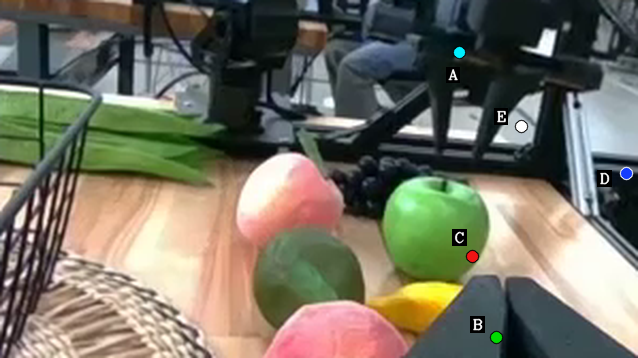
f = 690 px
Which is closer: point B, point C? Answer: Point B.
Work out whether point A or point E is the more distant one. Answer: Point E.
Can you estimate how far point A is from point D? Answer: About 16.2 inches.
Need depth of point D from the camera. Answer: About 31.6 inches.
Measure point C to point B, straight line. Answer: About 18.2 inches.
